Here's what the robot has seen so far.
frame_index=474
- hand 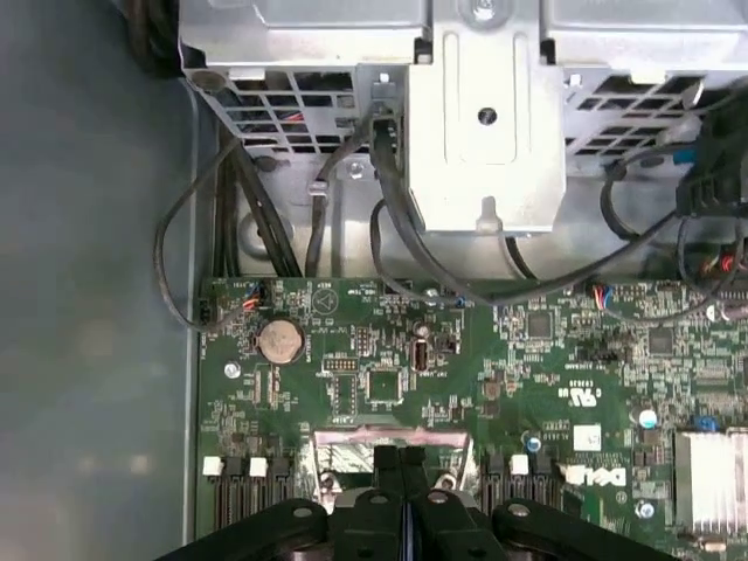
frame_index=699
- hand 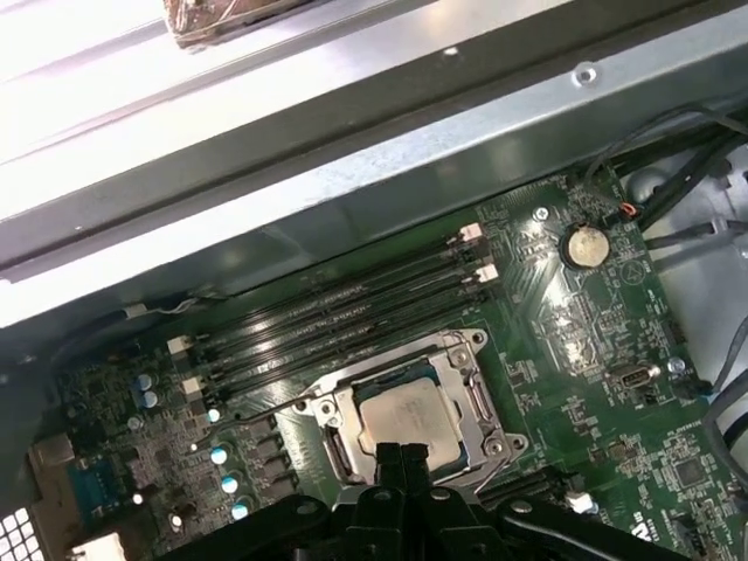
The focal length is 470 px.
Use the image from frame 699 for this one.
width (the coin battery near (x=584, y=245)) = 2.4 cm
